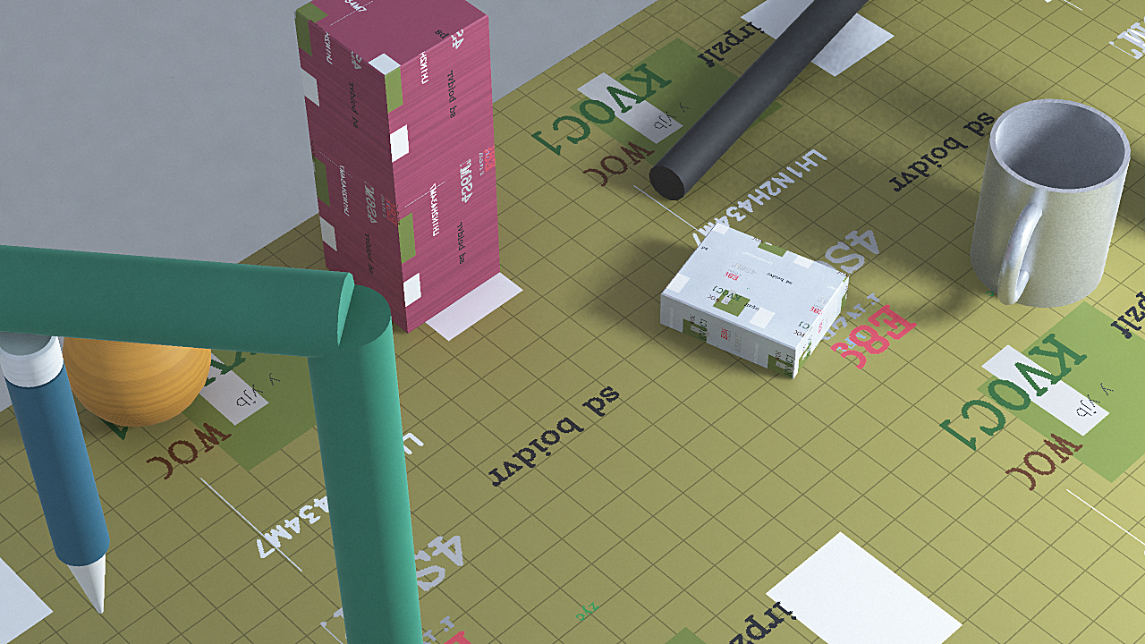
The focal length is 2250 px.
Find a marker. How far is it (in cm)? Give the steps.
Position in the image: (57, 456)
Edges: (33, 477), (89, 462)
Apparent size = √((89 - 33)² + (477 - 462)²) = 58 px
Real size ≈ 1.7 cm
Distance = focal length × real size / apparent size = 2250 × 1.7 / 58 = 65.9 cm
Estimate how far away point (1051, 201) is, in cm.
120.1
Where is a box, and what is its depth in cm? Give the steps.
Position in the image: (754, 300)
Edges: (681, 268), (826, 329)
Apparent size = √((826 - 681)² + (329 - 268)²) = 157 px
Real size ≈ 8.7 cm
Distance = focal length × real size / apparent size = 2250 × 8.7 / 157 = 124.7 cm
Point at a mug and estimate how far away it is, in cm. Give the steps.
Position in the image: (1045, 224)
Edges: (1032, 306), (1067, 100)
Apparent size = √((1067 - 1032)² + (306 - 100)²) = 209 px
Real size ≈ 11.6 cm
Distance = focal length × real size / apparent size = 2250 × 11.6 / 209 = 124.9 cm
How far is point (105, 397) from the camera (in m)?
1.163
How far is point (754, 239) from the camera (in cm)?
126.3
